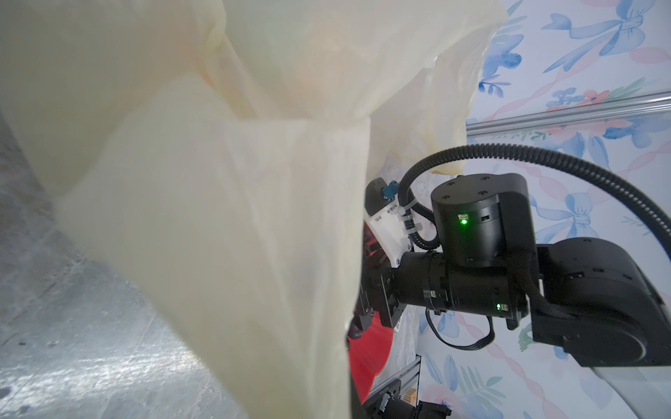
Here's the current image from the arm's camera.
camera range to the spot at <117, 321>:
15.2 centimetres
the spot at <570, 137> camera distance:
68.3 centimetres
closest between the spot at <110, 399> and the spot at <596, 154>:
the spot at <110, 399>
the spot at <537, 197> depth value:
69.3 centimetres
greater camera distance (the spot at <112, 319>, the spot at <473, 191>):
the spot at <473, 191>
